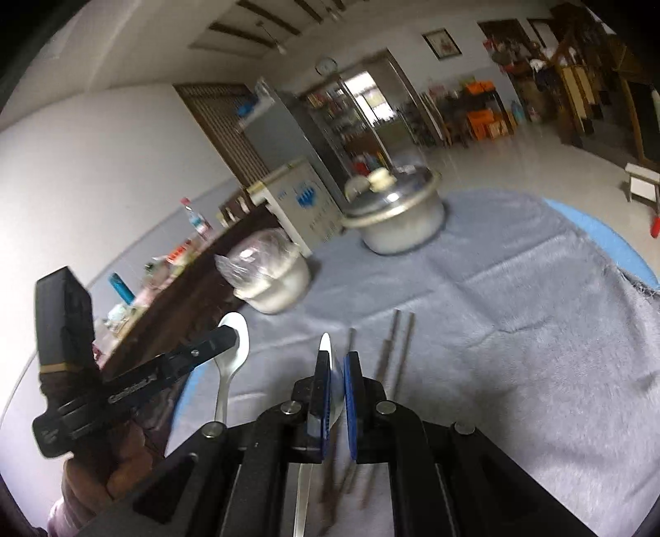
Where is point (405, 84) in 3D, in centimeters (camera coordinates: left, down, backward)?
(-121.2, -352.5, -313.8)

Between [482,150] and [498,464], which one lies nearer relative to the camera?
[498,464]

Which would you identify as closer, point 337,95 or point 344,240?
point 344,240

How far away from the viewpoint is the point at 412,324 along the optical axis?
1.022 ft

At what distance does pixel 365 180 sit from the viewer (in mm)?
2446

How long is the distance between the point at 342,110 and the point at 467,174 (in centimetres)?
281.8

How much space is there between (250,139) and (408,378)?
10.491 feet

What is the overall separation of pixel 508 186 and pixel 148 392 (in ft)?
7.49

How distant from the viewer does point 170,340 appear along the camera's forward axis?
1.675ft

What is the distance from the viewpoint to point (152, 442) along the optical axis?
380mm

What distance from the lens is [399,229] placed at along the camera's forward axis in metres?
0.42

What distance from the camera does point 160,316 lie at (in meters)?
0.50

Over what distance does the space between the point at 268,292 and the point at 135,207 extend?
161.0cm

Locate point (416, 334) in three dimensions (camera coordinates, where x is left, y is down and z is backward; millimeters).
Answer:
(-100, 52, -296)

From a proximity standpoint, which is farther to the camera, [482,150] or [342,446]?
[482,150]

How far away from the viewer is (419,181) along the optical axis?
0.39 meters

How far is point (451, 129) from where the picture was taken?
3205mm
